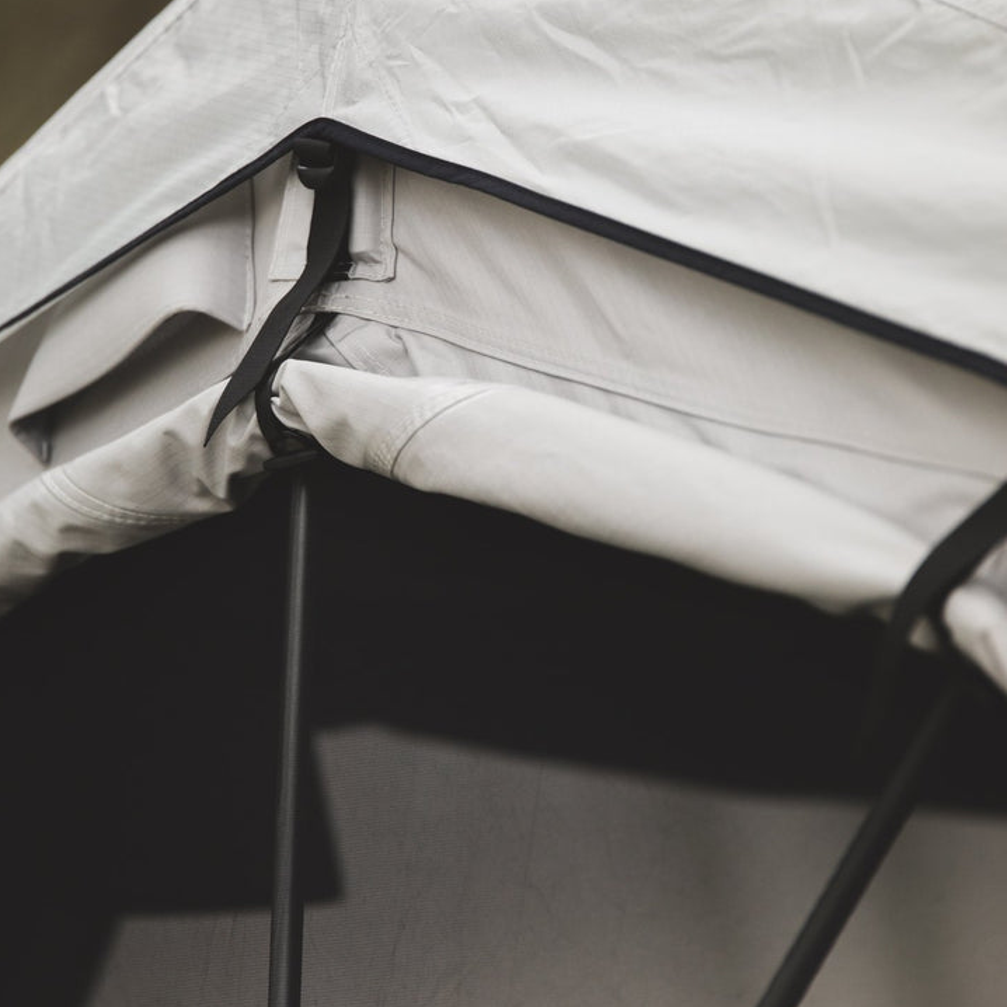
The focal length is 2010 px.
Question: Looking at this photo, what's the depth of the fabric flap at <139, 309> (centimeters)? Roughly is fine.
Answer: 121 centimetres

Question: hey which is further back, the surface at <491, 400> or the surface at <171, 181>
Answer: The surface at <171, 181>

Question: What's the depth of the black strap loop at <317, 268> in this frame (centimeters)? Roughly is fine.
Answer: 115 centimetres

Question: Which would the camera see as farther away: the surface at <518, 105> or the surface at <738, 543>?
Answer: The surface at <518, 105>

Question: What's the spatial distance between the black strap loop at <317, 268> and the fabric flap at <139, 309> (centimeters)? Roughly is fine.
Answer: 13 centimetres

